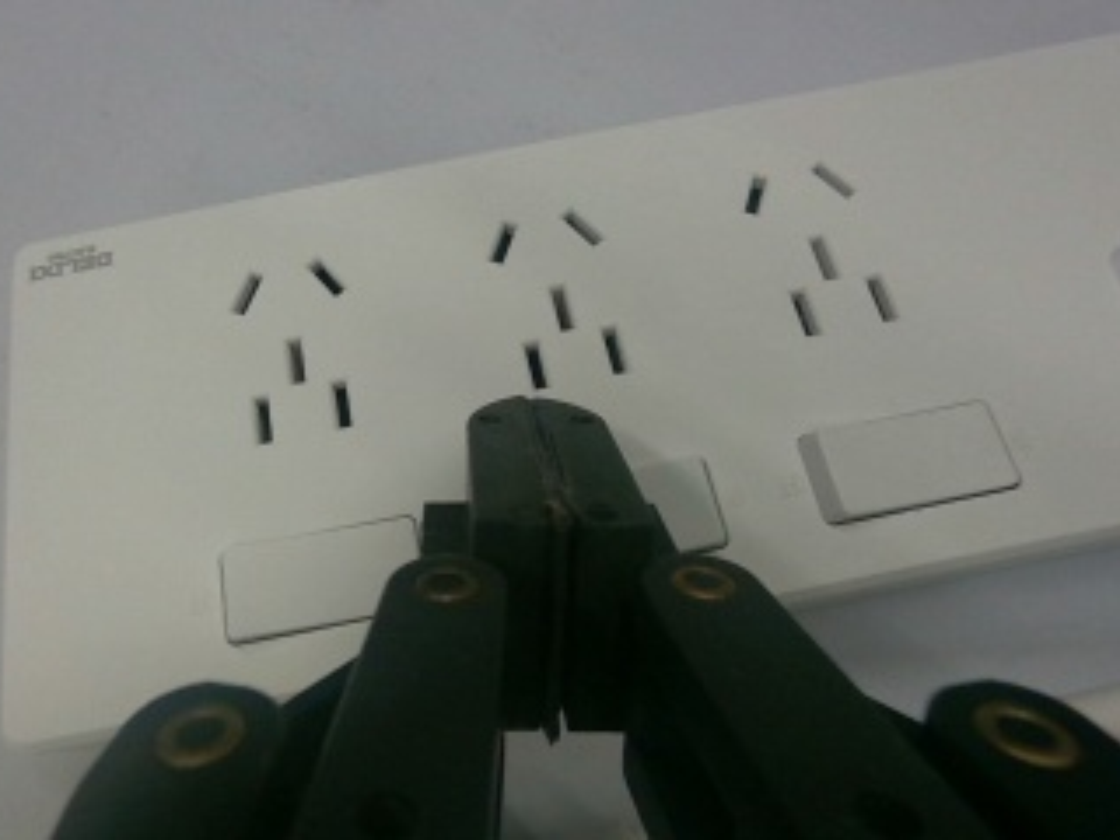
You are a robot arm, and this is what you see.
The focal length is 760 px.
[request] Which way must the camera pan, right or left, for the switch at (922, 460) to leave the frame without ever passing the middle?
A) right
B) left
[reply] B
[request] If y increases upward from the bottom of the image, is the y of the switch minus the y of the white power strip positive or negative?
A) positive
B) negative
[reply] B
[request] After mirroring the image left-to-right, which would appear higher, the white power strip or the switch?
A) the white power strip
B) the switch
[reply] A
